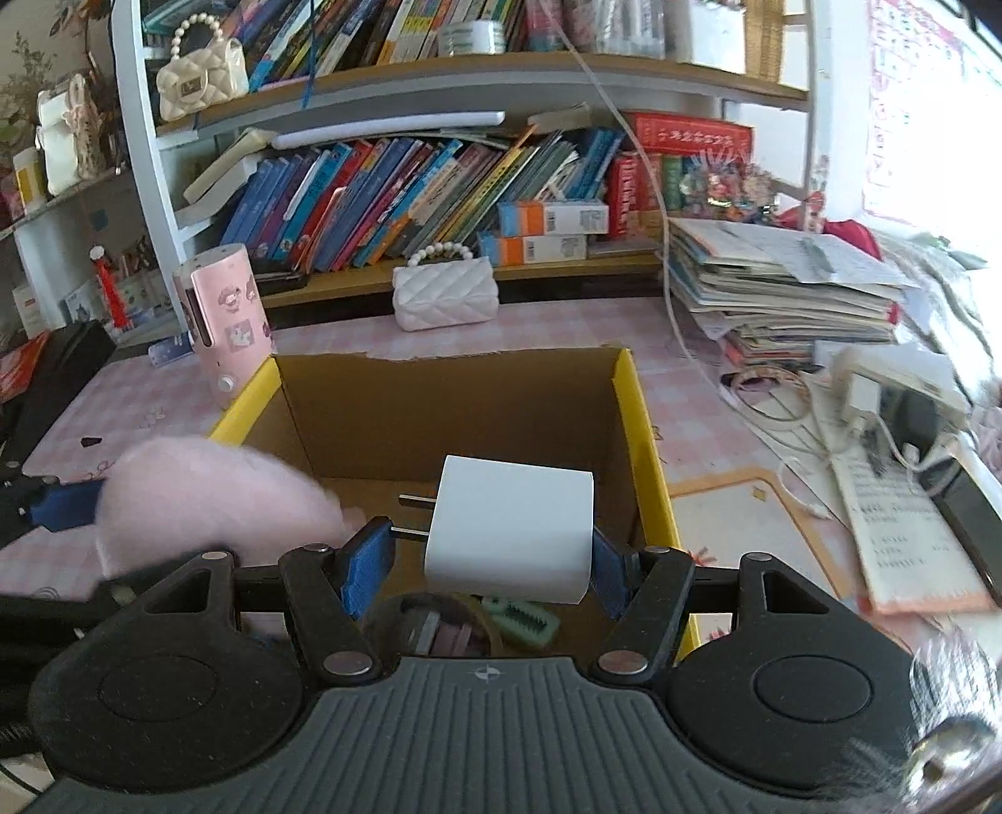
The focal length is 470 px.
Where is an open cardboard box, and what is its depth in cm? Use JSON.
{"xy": [451, 401], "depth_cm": 29.8}
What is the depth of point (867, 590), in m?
0.228
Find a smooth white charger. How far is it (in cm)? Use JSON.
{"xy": [511, 526], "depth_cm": 12.5}
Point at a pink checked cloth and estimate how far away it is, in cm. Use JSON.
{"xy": [552, 332], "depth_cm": 53.1}
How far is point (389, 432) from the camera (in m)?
0.321
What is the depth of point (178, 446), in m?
0.135
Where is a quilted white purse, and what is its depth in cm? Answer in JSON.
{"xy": [446, 295], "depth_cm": 52.6}
